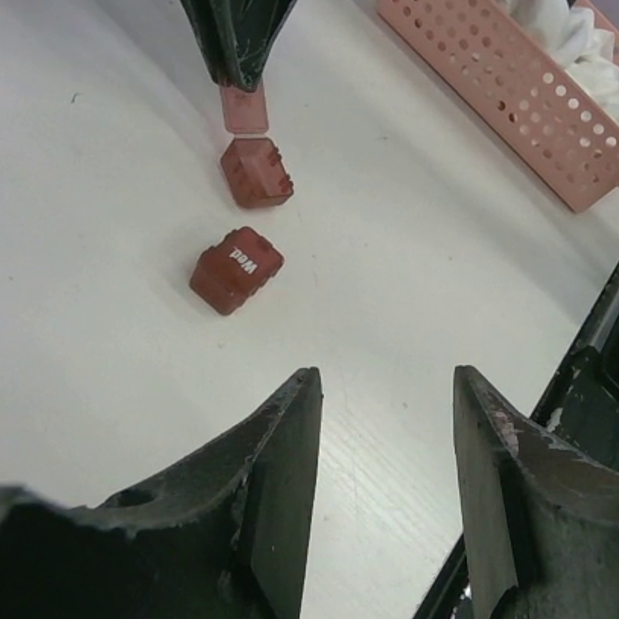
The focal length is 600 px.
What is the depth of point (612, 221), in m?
0.576
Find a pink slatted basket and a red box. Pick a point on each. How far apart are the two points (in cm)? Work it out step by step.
Pink slatted basket: at (437, 9), depth ≈ 50.5 cm
Red box: at (234, 268), depth ≈ 27.9 cm
Offset in the image plane ≈ 25.9 cm
Depth offset = 50.5 - 27.9 = 22.6 cm
Total distance = √(offset in the image plane² + depth offset²) = √(25.9² + 22.6²) = 34.4 cm
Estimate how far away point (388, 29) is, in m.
0.534
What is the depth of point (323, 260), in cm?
34.3
